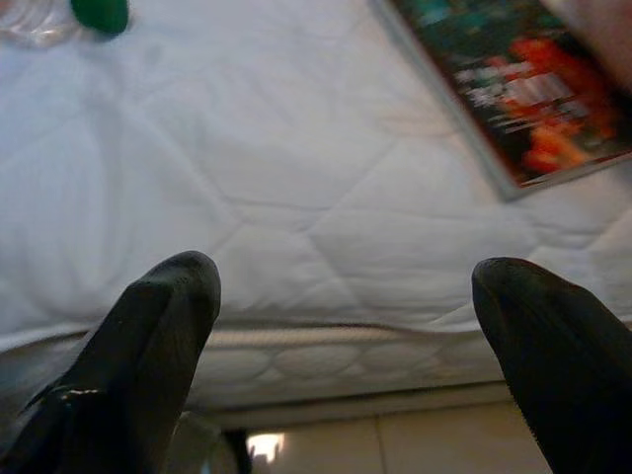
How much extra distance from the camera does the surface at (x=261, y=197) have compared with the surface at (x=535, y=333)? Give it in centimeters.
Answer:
14.4 cm
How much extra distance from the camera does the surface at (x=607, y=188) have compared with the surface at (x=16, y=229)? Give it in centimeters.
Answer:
5.9 cm
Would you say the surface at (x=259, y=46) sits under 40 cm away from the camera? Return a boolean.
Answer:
True
